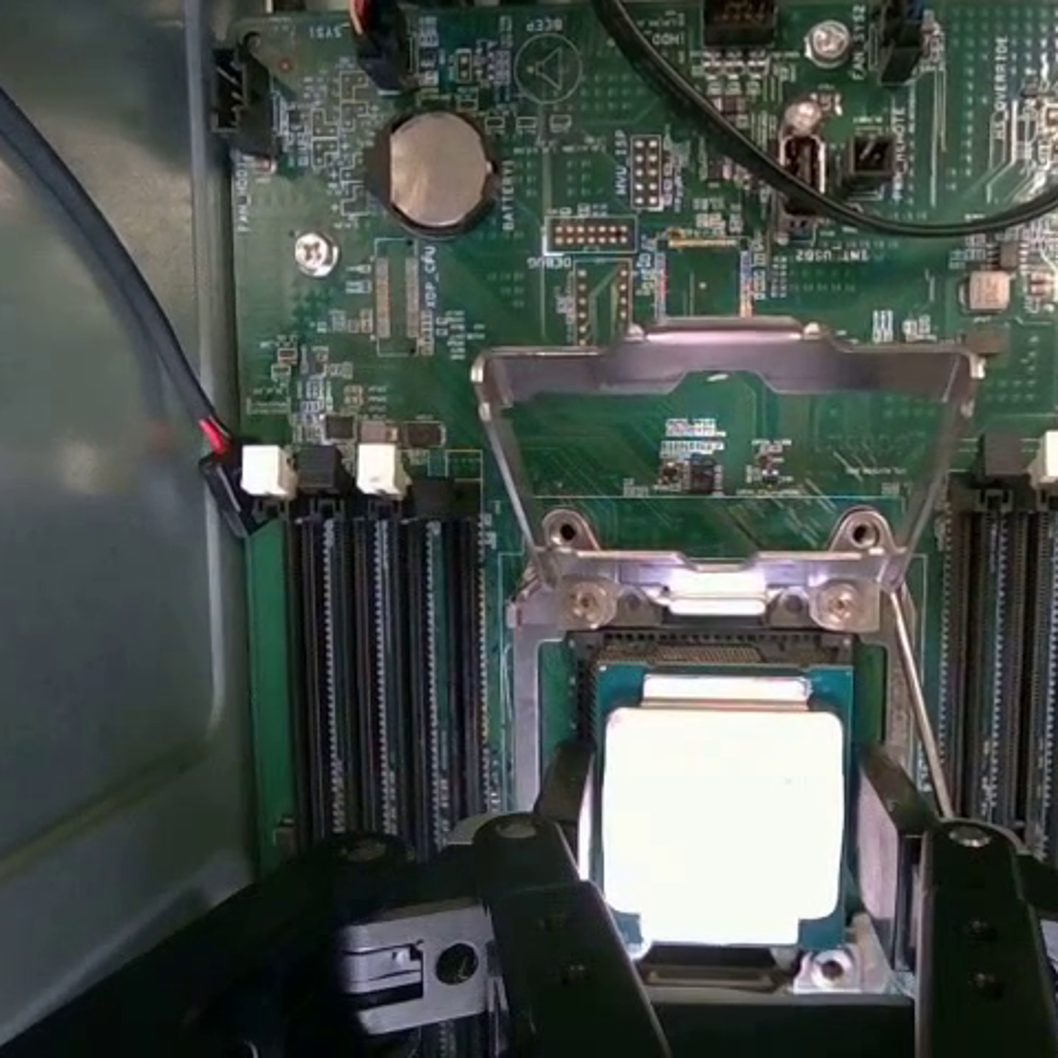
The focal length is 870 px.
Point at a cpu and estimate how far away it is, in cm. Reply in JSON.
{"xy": [721, 823], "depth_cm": 14.6}
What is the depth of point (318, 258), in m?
0.16
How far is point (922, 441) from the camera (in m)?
0.16
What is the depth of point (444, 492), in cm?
15.0
